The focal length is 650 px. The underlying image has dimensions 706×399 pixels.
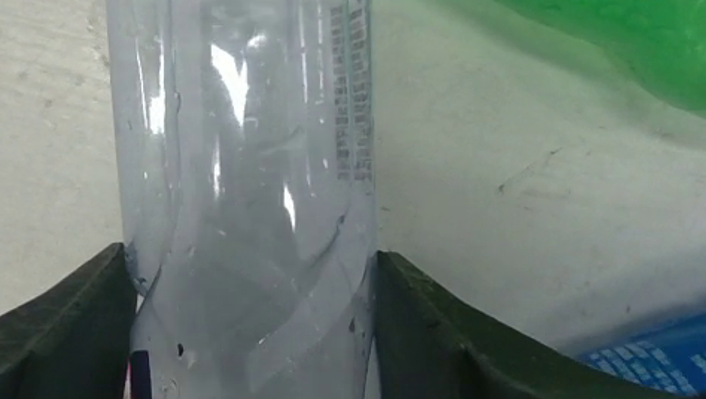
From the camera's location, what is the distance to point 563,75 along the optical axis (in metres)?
0.191

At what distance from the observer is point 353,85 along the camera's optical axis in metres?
0.134

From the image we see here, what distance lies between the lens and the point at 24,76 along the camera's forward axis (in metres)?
0.169

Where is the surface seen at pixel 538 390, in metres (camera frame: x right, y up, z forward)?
(0.020, -0.021, 0.074)

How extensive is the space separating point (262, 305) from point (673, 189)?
0.130 meters

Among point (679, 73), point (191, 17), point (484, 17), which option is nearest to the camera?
point (191, 17)

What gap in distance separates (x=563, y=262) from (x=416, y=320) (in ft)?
0.319

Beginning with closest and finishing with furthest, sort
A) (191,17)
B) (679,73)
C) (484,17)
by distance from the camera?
1. (191,17)
2. (679,73)
3. (484,17)

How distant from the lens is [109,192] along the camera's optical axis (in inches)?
6.88

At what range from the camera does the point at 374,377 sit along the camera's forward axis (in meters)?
0.145

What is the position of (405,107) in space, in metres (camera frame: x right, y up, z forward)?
(0.014, 0.026, 0.185)

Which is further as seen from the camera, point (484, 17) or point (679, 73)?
point (484, 17)

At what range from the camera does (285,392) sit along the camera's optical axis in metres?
0.134

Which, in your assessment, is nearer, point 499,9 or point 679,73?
point 679,73

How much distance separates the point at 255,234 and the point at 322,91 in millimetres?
32

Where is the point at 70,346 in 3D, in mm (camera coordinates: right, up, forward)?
(-43, -22, 94)

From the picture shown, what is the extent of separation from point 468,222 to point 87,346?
0.383ft

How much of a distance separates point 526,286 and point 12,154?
0.151 metres

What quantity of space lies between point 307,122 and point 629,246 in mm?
114

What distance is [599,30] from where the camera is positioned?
16.3 cm

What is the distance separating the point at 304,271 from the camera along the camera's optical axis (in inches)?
5.24

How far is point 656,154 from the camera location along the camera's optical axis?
196mm

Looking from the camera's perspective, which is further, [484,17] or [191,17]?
[484,17]
